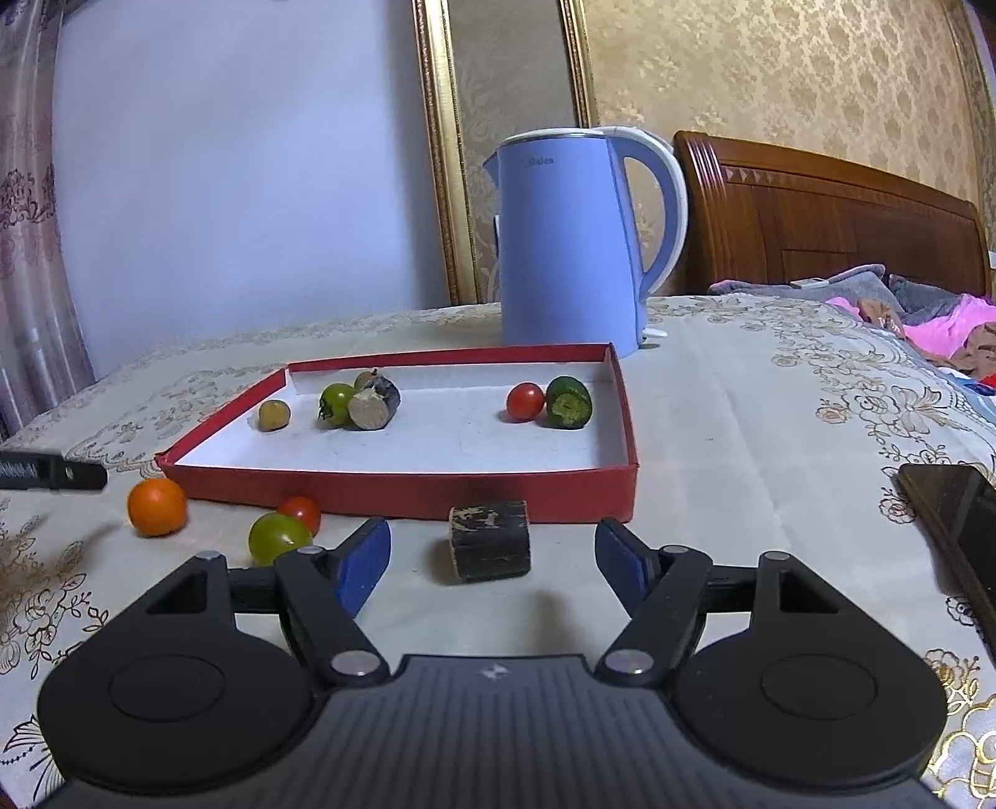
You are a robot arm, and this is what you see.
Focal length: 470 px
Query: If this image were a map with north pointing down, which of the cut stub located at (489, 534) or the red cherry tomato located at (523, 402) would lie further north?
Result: the cut stub
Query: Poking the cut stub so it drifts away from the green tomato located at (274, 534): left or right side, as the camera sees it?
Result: left
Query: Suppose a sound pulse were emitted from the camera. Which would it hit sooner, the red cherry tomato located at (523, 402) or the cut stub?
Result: the cut stub
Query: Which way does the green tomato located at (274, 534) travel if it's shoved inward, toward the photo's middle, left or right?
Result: right
